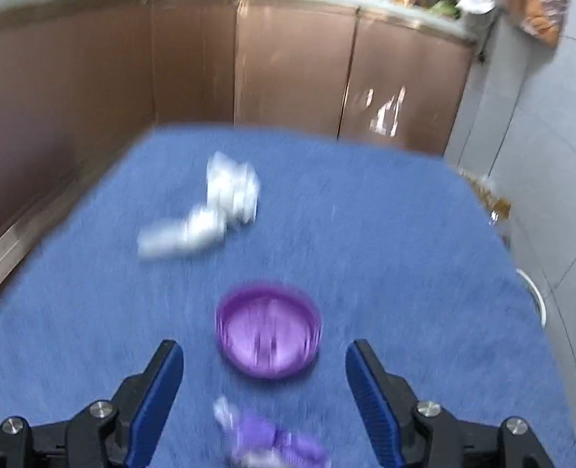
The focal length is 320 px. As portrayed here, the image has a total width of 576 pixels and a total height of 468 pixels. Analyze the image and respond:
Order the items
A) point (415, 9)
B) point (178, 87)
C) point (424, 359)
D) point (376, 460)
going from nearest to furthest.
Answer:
point (376, 460) → point (424, 359) → point (178, 87) → point (415, 9)

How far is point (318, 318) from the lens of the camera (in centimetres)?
26.1

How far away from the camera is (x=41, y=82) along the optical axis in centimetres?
35.5

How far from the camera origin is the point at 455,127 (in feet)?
3.713

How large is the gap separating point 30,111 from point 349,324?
53.3 cm

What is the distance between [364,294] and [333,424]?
0.137m

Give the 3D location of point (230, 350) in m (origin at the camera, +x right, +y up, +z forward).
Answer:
(-0.044, -0.090, 0.236)

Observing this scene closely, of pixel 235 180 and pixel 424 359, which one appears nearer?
pixel 424 359

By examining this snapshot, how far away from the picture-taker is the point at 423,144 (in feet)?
4.073

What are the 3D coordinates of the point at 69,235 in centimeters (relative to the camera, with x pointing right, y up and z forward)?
(-26.3, 0.3, 32.7)

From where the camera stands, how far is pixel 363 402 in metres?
0.091

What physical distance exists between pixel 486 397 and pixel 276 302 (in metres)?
0.220

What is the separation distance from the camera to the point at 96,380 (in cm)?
20.7

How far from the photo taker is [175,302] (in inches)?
10.96

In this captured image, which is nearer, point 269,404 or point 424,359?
point 269,404

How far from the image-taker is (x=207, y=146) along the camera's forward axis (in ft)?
1.699

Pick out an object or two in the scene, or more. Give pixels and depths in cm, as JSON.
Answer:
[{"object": "blue cloth-covered table", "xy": [401, 242], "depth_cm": 38.2}, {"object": "purple round lid", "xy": [268, 336], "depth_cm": 25.7}, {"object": "purple wrapper", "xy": [275, 443], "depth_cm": 17.1}, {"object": "crumpled white tissue", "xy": [211, 210], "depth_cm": 34.7}]

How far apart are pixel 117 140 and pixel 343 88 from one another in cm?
88.8
